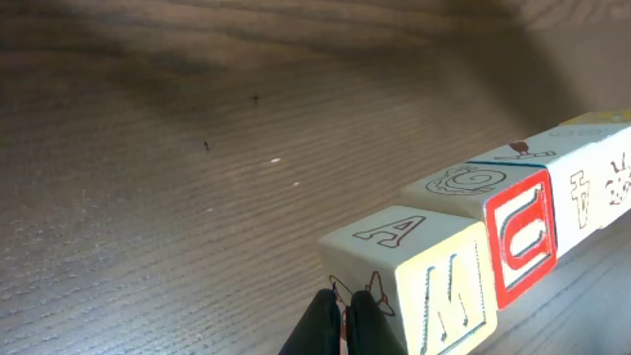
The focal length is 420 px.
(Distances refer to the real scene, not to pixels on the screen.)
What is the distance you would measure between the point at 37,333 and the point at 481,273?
0.172m

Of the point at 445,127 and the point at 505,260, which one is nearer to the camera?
the point at 505,260

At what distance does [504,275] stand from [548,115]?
370mm

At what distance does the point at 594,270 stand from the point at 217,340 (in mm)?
417

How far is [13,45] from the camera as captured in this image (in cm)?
17.7

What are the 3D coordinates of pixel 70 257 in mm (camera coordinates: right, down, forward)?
(-102, 33, 182)

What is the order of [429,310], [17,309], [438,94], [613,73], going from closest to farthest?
1. [429,310]
2. [17,309]
3. [438,94]
4. [613,73]

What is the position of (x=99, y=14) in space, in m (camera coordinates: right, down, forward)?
(-0.098, -0.075, 0.195)

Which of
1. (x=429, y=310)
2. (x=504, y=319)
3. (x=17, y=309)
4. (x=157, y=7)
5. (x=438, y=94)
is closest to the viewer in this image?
(x=429, y=310)

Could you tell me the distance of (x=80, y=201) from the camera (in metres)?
0.186

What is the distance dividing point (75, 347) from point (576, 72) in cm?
52.2

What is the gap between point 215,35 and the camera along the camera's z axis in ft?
0.735

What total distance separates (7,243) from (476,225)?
0.175 m

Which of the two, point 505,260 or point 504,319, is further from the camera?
point 504,319

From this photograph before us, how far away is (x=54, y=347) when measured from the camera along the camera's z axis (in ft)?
0.581

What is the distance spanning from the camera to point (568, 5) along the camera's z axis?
1.509 ft

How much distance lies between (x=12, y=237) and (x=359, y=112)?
0.626ft

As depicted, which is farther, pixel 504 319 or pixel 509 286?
pixel 504 319

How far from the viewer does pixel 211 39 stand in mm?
222

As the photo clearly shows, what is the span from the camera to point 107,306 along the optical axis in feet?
0.617

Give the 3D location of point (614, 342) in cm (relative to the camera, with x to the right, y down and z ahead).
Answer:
(33.6, 18.6, 44.5)

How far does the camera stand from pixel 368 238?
102 millimetres

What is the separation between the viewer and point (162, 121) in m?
0.206
